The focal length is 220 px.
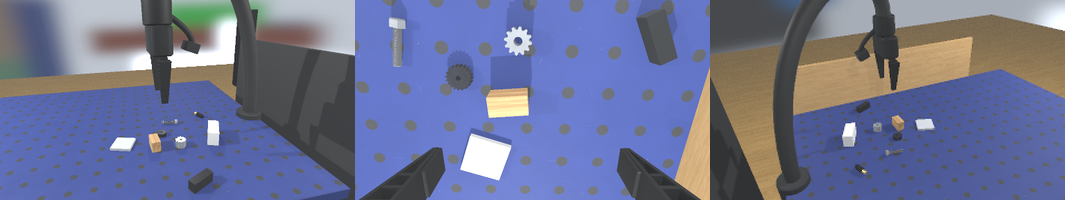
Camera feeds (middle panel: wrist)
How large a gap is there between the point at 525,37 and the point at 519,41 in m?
0.025

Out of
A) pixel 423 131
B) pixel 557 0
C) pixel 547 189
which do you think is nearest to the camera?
pixel 557 0

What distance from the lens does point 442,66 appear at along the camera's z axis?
10.65 inches

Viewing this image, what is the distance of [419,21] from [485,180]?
0.770 feet

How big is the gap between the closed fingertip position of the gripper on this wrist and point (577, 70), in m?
0.177

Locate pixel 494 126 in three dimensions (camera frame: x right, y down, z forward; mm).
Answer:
(-53, 37, 300)

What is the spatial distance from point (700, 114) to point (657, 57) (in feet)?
1.682

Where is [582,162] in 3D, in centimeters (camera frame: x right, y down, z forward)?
(7.4, 9.3, 32.1)

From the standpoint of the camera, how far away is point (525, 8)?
0.817ft

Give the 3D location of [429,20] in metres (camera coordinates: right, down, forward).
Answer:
(-0.121, -0.093, 0.252)

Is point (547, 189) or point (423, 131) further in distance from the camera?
point (547, 189)

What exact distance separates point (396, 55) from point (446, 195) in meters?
0.221

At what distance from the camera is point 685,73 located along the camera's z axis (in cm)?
27.7

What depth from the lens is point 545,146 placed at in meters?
0.311

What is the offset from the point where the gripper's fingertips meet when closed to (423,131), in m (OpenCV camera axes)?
(-0.152, 0.010, 0.178)

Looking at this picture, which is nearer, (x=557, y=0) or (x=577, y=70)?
(x=557, y=0)

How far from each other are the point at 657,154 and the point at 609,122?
0.306ft

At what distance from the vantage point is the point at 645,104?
0.954ft

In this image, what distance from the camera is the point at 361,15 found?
25.0 centimetres

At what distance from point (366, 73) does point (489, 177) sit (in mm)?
213

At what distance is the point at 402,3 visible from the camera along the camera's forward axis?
0.246m

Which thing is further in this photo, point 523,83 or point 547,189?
point 547,189

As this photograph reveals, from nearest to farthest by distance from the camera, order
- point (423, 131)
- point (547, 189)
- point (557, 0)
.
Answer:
point (557, 0)
point (423, 131)
point (547, 189)

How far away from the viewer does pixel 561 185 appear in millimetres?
335

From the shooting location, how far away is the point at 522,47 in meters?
0.242

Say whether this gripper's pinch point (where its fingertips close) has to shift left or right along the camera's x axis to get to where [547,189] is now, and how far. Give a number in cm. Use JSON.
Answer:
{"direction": "right", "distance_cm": 2.4}
